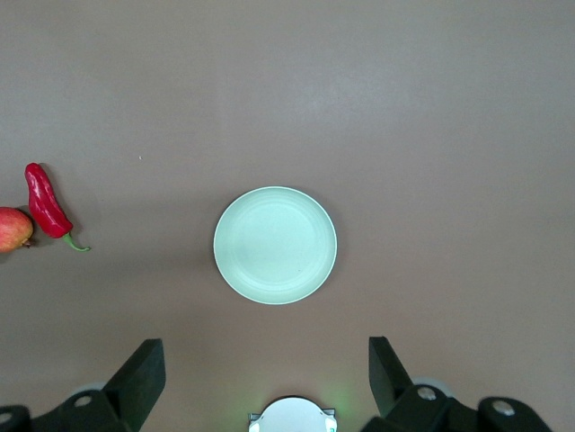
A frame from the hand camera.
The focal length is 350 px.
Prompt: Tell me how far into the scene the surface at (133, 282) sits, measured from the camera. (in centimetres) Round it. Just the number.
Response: 68

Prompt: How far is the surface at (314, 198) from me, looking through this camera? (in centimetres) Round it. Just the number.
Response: 64

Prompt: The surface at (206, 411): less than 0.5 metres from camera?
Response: No

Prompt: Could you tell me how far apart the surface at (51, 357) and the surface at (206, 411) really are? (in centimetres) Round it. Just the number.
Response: 34

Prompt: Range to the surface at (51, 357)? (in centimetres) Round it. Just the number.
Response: 71

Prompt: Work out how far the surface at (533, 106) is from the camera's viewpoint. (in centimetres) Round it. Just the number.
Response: 61

